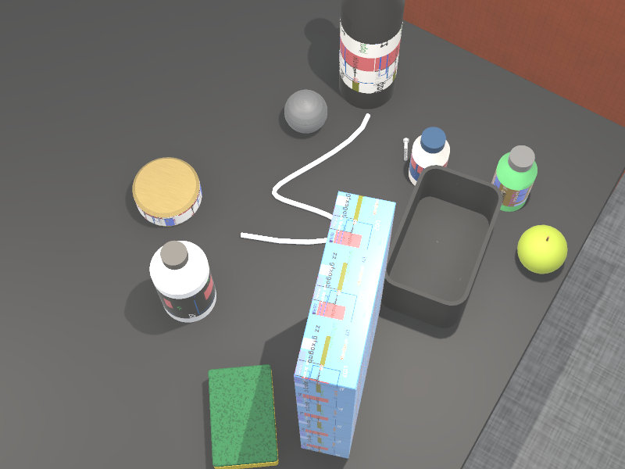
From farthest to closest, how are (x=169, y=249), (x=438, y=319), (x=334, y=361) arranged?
(x=438, y=319) > (x=169, y=249) > (x=334, y=361)

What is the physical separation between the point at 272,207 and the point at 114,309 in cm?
23.6

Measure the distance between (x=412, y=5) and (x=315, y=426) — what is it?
893 mm

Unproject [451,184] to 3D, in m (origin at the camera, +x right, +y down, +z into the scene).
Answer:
(0.172, -0.062, 1.231)

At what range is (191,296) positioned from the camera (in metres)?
1.145

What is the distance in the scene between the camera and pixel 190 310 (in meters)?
1.182

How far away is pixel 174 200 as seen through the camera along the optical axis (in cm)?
124.7

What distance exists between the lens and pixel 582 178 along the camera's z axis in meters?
1.292

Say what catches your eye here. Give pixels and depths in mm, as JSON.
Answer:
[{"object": "bottle", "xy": [428, 152], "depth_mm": 1215}, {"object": "can", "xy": [167, 191], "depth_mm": 1252}]

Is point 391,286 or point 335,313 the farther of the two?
point 391,286

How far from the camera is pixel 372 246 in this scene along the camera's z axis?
0.926m

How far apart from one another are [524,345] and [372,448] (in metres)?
0.224

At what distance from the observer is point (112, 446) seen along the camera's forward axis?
1.159 m

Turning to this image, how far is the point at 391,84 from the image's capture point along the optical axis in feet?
4.298

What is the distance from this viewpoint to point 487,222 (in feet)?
4.151

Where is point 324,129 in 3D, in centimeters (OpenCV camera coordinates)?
(1.6, -14.0, 132.6)

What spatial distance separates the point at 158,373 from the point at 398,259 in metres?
0.324
